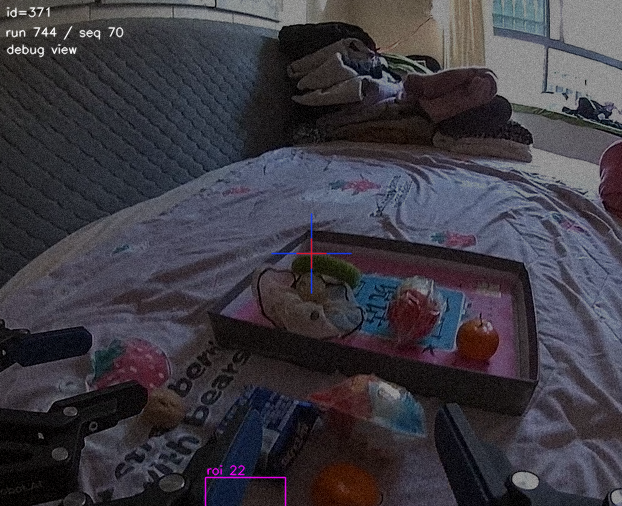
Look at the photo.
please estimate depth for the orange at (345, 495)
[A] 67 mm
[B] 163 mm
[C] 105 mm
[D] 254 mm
B
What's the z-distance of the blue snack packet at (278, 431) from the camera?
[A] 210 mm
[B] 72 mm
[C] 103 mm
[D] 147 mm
A
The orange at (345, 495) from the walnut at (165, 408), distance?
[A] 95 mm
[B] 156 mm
B
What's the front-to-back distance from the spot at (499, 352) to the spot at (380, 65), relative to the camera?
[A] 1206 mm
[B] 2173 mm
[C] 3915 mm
A
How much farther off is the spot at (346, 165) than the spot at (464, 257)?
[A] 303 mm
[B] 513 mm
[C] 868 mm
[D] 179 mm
B
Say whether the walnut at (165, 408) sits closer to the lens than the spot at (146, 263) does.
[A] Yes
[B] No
A
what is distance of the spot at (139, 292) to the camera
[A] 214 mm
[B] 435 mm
B
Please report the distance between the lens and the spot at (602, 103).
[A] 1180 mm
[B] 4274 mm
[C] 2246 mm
C
